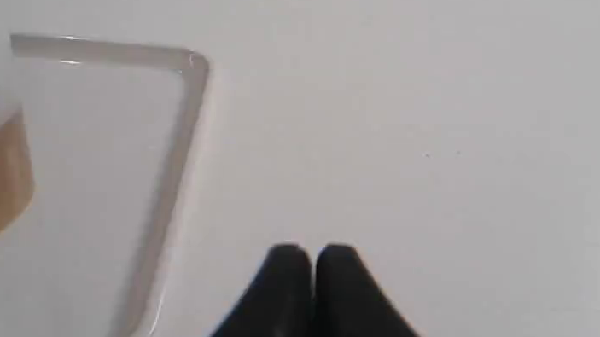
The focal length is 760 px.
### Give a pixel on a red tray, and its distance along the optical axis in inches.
There isn't a red tray in this view.

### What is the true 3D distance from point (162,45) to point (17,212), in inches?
7.2 in

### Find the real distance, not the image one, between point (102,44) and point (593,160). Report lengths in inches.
12.8 in

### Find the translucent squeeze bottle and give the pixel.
I can't see the translucent squeeze bottle here.

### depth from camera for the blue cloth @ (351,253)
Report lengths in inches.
The camera can't see the blue cloth from here.

